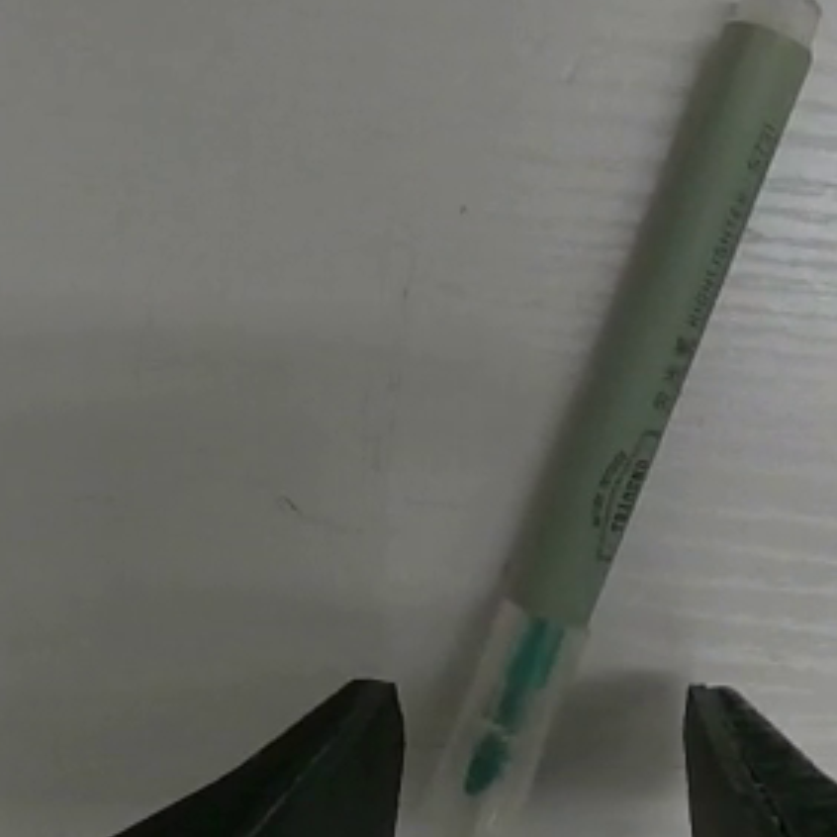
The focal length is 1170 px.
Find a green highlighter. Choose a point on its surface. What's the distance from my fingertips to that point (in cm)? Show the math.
Where the fingertips would meet: pixel (538, 708), depth ≈ 14.9 cm
Green highlighter: pixel (737, 111), depth ≈ 13.9 cm
Forward = object depth - fingertip depth = 13.9 - 14.9 = -1.0 cm
Right of the fingertips ≈ 2.4 cm
Down from the fingertips ≈ -7.3 cm
Total distance = sqrt(forward^2 + right^2 + down^2) = sqrt((-1.0)^2 + 2.4^2 + (-7.3)^2) = 7.7 cm
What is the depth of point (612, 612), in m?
0.153
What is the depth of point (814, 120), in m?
0.143
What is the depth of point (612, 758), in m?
0.156
